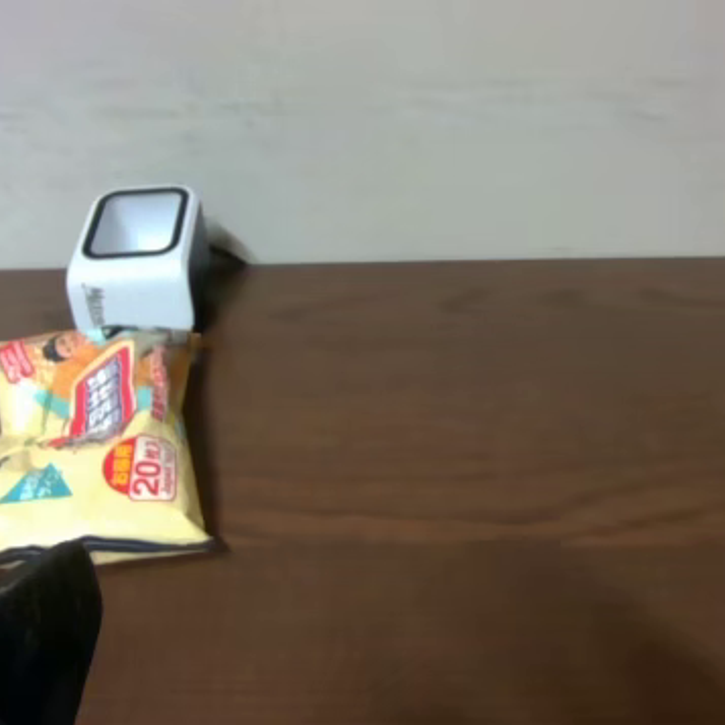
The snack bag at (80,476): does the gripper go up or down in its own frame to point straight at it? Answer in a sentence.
In the gripper's own frame, pointing straight at the snack bag at (80,476) requires the gripper to move down.
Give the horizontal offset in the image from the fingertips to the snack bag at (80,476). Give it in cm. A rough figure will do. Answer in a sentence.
The TCP must translate sideways to align with the snack bag at (80,476), by 16 centimeters to the left.
